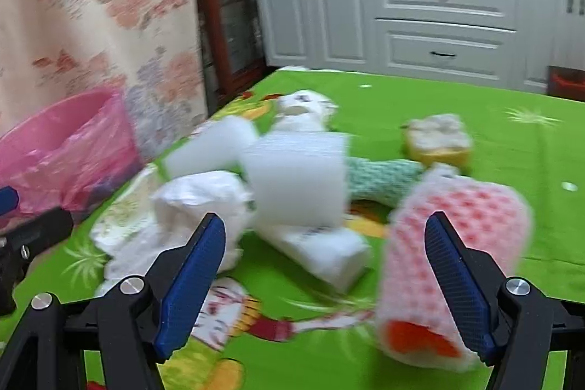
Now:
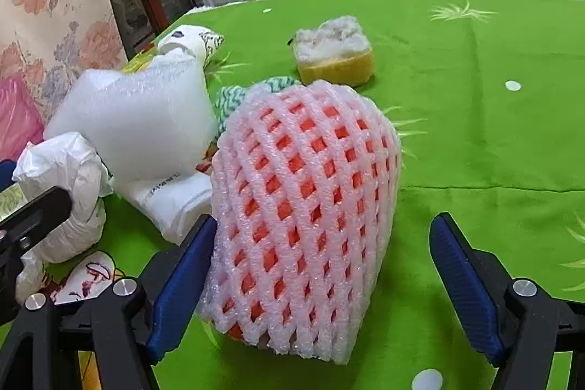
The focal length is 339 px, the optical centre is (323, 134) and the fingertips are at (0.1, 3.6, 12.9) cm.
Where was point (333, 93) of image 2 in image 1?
[493, 191]
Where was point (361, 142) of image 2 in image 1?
[513, 228]
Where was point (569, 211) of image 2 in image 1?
out of view
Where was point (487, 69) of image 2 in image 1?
[552, 171]
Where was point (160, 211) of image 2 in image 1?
[317, 254]
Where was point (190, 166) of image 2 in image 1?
[339, 221]
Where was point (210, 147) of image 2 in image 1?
[348, 207]
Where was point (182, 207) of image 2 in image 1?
[340, 252]
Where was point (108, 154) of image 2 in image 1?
[264, 199]
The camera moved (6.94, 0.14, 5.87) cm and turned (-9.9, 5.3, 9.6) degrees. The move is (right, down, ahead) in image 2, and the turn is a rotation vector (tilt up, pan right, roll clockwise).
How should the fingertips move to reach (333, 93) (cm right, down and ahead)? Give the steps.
Same point in image 1: (493, 191)
Lens distortion: too large to triangulate
Depth by eye ≈ 12.2 cm
Right of the camera = (x - centre x) × depth / focal length = (333 - 323) × 12.2 / 339 = 0.4 cm
Down from the camera = (y - centre y) × depth / focal length = (93 - 134) × 12.2 / 339 = -1.5 cm
From the fingertips = (right, down, depth) - fingertips = (0.4, -1.5, 12.2) - (0.1, 3.6, 12.9) = (0.3, -5.1, -0.7) cm
Would the fingertips close on that exact spot? no
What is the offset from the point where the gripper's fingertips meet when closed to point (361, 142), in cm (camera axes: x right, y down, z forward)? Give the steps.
Same point in image 1: (513, 228)
Lens distortion: too large to triangulate
Depth by eye ≈ 11.3 cm
Right of the camera = (x - centre x) × depth / focal length = (361 - 323) × 11.3 / 339 = 1.3 cm
Down from the camera = (y - centre y) × depth / focal length = (142 - 134) × 11.3 / 339 = 0.3 cm
From the fingertips = (right, down, depth) - fingertips = (1.3, 0.3, 11.3) - (0.1, 3.6, 12.9) = (1.2, -3.3, -1.6) cm
Would the fingertips close on that exact spot? no
